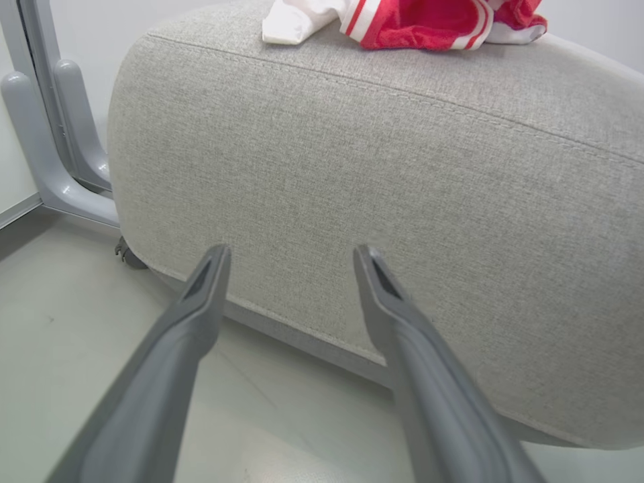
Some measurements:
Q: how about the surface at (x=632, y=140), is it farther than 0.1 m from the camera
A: yes
